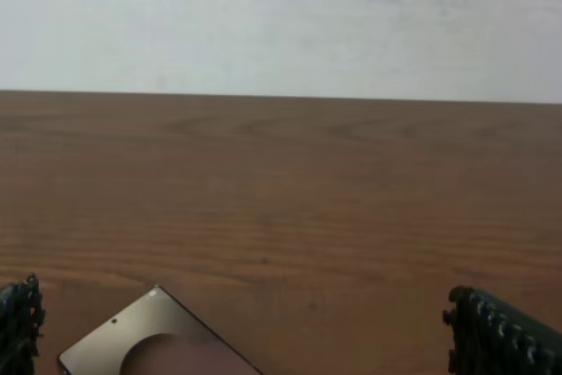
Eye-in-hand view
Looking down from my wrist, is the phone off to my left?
Yes
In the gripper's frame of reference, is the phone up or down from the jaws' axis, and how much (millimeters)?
144 mm down
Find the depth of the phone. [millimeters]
254 mm
